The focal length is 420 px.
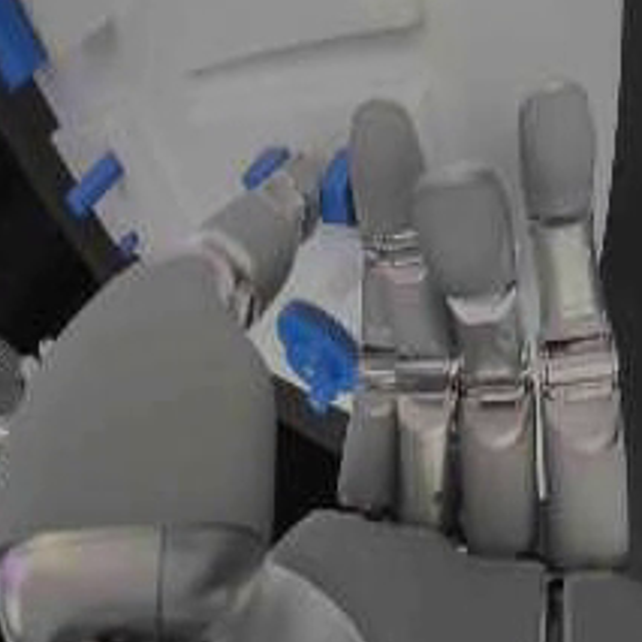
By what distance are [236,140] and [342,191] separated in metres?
0.064

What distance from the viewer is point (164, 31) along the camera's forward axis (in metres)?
0.150

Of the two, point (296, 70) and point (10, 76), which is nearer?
point (296, 70)

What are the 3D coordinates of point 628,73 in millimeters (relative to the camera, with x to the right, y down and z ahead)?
(79, -49, 77)

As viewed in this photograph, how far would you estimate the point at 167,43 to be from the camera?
0.509ft

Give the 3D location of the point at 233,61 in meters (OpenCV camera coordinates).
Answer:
(-0.035, -0.081, 0.143)

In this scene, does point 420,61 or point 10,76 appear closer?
point 420,61

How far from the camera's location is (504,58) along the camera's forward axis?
3.61 inches

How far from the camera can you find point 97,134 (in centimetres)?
23.5

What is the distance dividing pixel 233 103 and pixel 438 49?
0.086 meters

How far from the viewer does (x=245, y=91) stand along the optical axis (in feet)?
0.488

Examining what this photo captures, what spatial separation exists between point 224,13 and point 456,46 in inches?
3.05

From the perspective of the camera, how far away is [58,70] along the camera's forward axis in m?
0.237

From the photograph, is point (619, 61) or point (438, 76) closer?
point (619, 61)

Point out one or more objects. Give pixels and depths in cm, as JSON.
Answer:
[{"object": "peg", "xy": [321, 348], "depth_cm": 22.7}]

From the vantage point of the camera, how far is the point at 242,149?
161mm

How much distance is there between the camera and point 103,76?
0.206 metres
